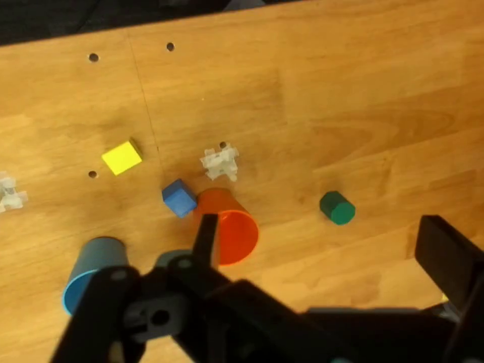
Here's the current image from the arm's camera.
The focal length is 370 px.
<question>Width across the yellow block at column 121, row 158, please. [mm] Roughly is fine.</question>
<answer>37</answer>
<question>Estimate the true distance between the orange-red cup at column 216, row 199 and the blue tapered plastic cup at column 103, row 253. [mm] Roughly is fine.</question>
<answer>146</answer>
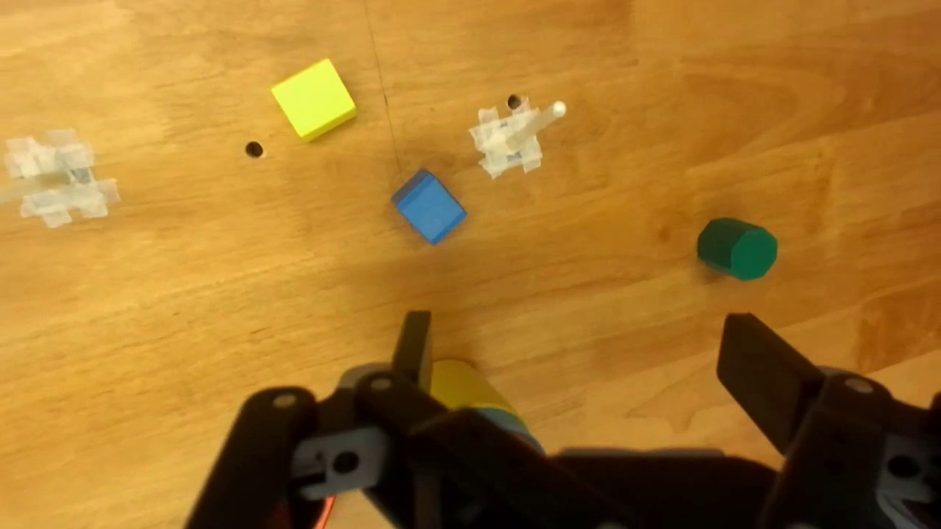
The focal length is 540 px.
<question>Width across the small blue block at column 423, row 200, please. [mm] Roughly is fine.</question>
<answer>39</answer>
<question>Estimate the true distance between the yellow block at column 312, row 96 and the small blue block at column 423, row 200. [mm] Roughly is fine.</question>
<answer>81</answer>
